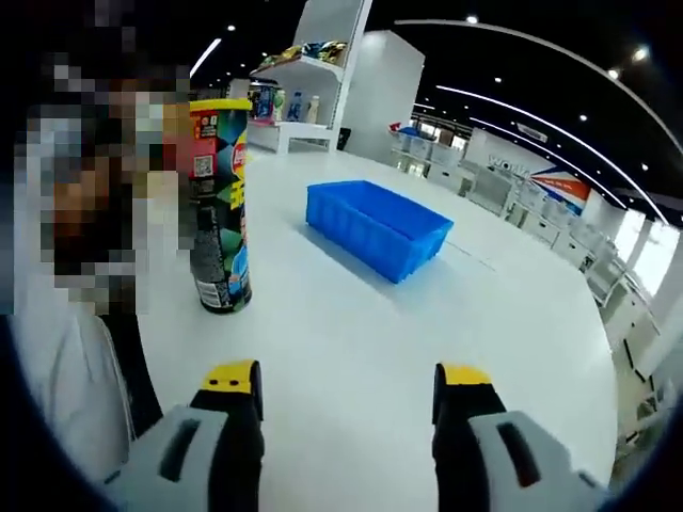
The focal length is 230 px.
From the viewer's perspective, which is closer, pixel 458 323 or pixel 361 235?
pixel 458 323

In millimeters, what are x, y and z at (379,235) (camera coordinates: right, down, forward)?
(36, -30, 309)

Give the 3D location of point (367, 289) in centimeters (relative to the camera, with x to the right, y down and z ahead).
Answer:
(2.0, 4.4, 30.0)

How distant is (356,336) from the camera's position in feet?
0.764

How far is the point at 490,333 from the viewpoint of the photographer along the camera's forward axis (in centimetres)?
26.6

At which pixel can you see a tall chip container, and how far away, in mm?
(219, 203), 151 mm

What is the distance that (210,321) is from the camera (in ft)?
0.658

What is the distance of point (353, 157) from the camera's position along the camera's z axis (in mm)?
1246

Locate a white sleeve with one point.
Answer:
(52, 395)

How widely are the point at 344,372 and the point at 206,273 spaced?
15.9 centimetres

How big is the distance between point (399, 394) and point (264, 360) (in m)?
0.132

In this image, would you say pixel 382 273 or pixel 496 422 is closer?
pixel 496 422

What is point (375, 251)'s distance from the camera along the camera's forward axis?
1.061 ft

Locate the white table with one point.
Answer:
(353,341)

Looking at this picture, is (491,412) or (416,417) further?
(416,417)

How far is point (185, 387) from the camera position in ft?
0.434

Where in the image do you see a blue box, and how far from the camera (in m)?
(379, 227), 0.303 m

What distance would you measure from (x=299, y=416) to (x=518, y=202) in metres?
2.418

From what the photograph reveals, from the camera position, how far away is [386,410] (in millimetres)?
165

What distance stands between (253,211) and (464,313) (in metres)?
0.429

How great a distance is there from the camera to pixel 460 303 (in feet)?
1.023
